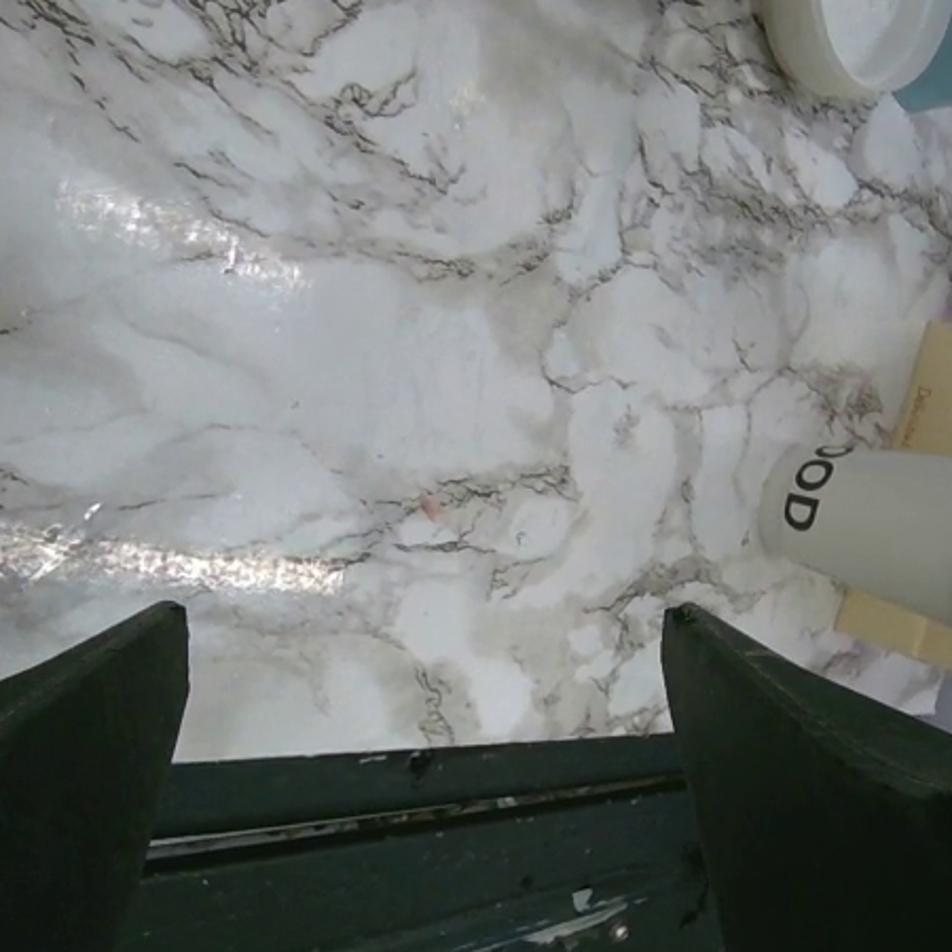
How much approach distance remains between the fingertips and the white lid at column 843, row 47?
29.1 cm in the pointing direction.

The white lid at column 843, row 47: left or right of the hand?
From what I can see, right.

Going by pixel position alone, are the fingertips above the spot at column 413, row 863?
Yes.

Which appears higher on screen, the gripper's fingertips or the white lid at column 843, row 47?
In the photo, the white lid at column 843, row 47 appears higher than the gripper's fingertips.

